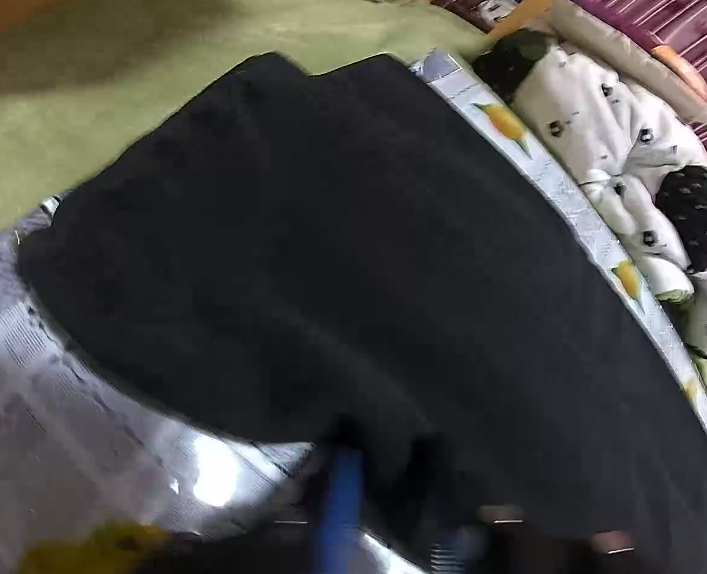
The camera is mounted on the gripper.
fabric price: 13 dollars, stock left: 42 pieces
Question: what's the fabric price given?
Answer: 13 dollars

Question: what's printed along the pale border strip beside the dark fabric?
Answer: yellow fruit or flower shapes

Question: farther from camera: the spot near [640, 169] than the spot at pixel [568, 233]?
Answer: yes

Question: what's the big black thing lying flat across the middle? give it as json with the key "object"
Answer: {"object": "piece of black cloth"}

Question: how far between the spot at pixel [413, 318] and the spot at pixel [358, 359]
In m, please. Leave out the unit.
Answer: 0.036

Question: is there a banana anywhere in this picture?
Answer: no, there isn't one

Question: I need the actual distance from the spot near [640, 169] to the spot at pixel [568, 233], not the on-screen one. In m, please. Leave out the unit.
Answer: 0.323

